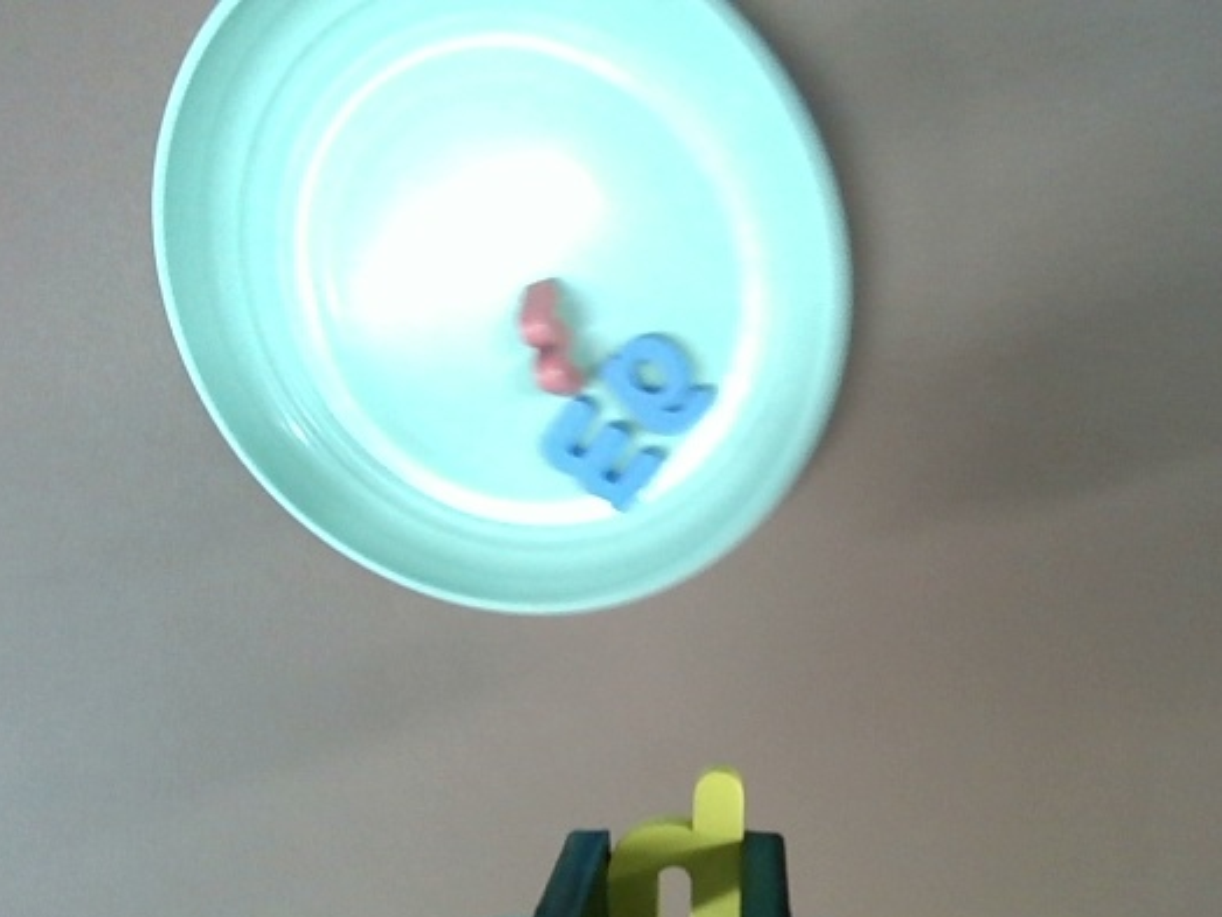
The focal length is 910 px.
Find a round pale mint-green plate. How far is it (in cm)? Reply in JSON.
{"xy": [383, 164], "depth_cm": 26.6}
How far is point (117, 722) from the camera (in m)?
0.368
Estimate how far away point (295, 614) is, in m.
0.341
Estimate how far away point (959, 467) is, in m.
0.302
